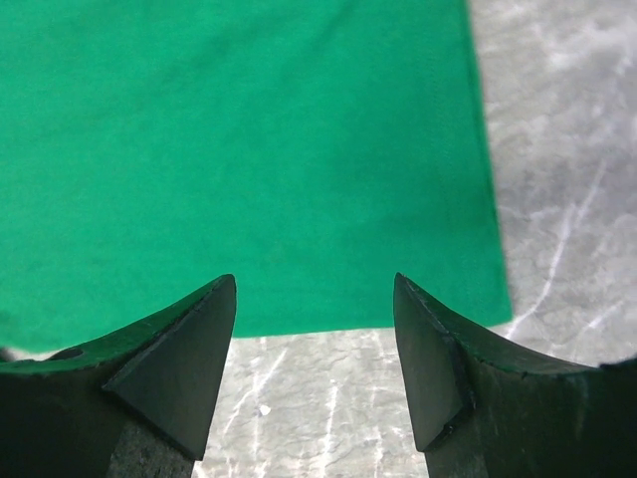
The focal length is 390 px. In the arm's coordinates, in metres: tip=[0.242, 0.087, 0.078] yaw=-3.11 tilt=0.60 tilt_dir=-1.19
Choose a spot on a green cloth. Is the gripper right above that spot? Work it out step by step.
Green cloth: pixel (291, 146)
Spot straight below the gripper: (347, 231)
Offset right in the image ≈ -0.031 m
Offset up in the image ≈ 0.045 m
Image right, in the arm's axes = (cos(yaw), sin(yaw)) = (cos(-3.11), sin(-3.11)) = (-1.000, -0.032)
Image up, in the arm's axes = (-sin(yaw), cos(yaw)) = (0.032, -1.000)
Move = offset right × image right + offset up × image up = -0.031 × (-1.000, -0.032) + 0.045 × (0.032, -1.000) = (0.032, -0.044) m
Goal = tip + move = (0.242, 0.087) + (0.032, -0.044) = (0.274, 0.043) m
Distance to move = √(0.032² + (-0.044)²) = 0.054 m
Lined up (within 0.02 m)? 0.054 ≥ 0.02, so no
